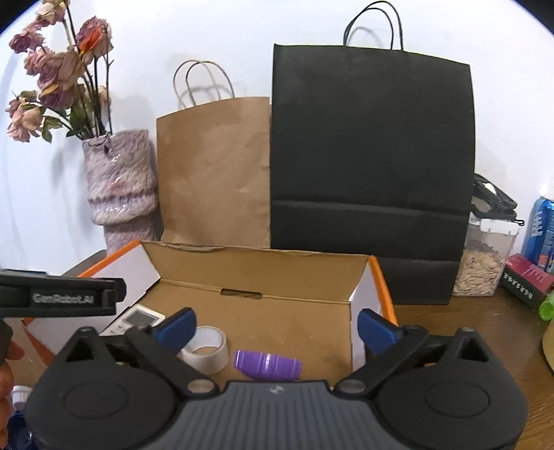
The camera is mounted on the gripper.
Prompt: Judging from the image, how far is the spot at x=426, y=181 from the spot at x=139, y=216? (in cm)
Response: 42.2

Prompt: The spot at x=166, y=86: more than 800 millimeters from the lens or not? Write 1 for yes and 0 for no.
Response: 0

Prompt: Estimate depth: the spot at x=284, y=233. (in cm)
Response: 32.0

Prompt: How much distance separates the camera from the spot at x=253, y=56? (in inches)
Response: 13.1

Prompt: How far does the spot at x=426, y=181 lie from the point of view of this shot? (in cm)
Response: 26.0

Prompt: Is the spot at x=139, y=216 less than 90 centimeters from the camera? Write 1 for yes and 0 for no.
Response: 1

